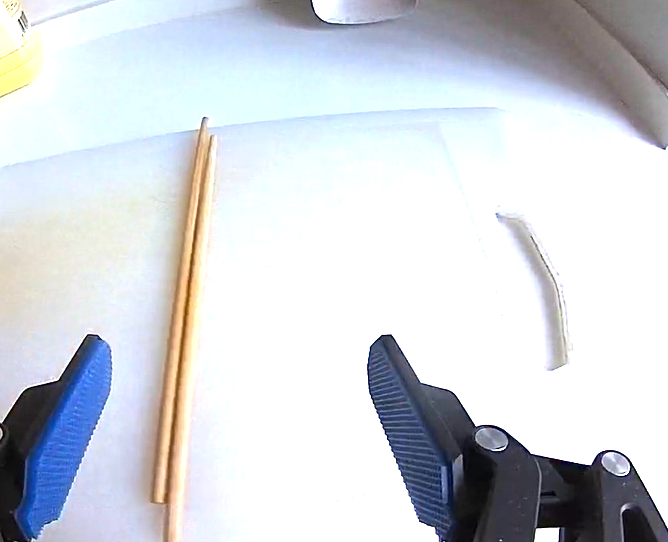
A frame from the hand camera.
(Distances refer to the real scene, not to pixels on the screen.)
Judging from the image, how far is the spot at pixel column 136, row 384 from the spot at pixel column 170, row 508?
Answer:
2.5 inches
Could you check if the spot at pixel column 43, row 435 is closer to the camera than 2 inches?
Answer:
no
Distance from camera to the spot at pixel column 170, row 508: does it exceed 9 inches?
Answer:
no
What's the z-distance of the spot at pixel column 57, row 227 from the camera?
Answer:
9.8 inches
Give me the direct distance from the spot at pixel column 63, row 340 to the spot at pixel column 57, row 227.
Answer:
3.2 inches
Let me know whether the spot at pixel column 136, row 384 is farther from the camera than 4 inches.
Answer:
yes
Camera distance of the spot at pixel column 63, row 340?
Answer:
8.3 inches
